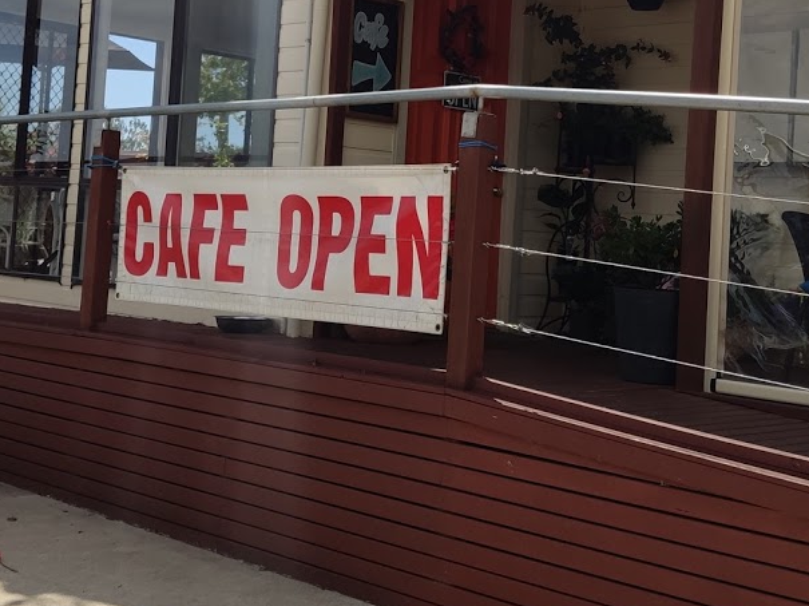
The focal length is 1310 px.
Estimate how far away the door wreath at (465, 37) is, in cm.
730.9
